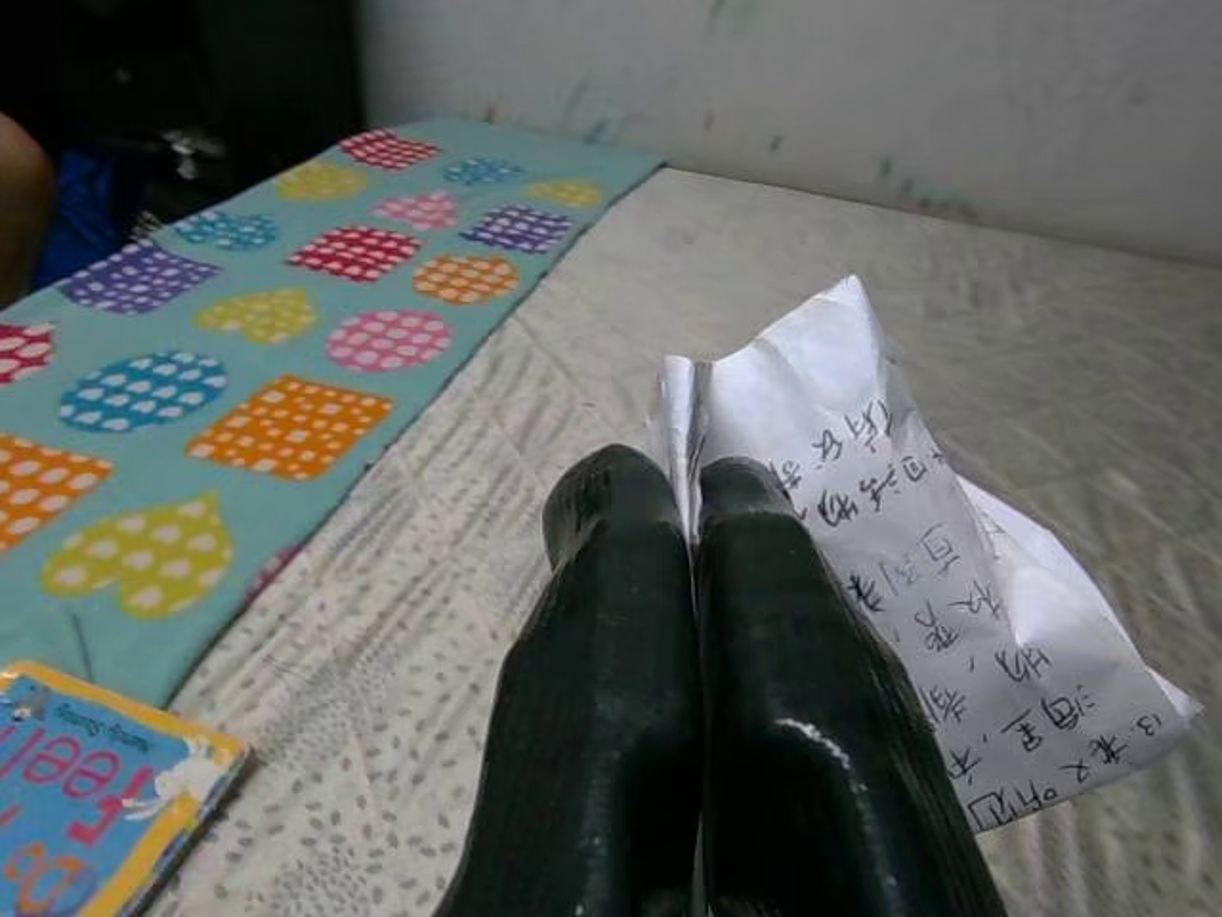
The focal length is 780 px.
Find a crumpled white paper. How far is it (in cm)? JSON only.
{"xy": [900, 556], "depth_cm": 10.8}
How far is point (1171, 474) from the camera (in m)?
0.719
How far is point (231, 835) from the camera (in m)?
0.405
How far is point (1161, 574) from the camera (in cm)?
60.9
